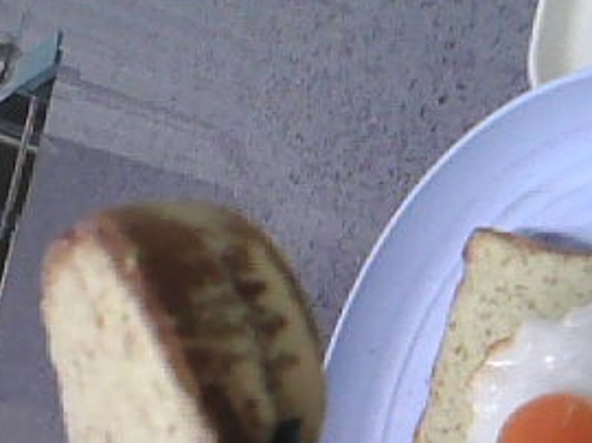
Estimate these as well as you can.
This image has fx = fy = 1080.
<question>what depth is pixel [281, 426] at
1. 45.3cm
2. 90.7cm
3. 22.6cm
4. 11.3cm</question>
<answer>4.</answer>
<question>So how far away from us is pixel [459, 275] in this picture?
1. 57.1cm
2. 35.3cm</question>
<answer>2.</answer>
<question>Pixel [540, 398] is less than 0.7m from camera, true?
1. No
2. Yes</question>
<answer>2.</answer>
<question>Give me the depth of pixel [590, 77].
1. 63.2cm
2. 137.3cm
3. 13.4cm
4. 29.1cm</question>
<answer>4.</answer>
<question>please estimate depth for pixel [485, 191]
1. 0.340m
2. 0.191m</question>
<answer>1.</answer>
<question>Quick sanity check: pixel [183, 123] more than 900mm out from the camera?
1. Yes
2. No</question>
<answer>2.</answer>
